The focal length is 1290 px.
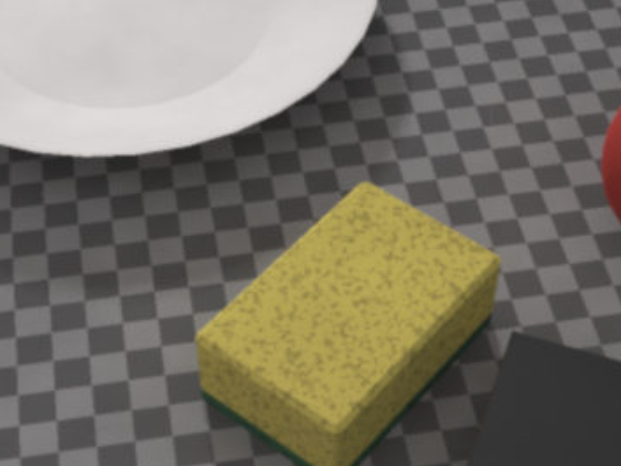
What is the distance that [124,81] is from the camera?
549mm

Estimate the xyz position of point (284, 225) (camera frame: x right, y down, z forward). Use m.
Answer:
(-0.010, -0.003, 0.499)

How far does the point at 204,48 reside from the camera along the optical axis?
564mm

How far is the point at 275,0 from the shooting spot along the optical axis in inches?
22.99

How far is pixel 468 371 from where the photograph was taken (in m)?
0.453

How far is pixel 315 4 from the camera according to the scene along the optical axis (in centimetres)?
57.1

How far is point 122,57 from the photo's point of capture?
1.837ft

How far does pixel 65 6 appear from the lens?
0.583m

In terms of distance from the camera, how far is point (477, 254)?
44.2cm

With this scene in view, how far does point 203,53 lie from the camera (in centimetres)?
56.1
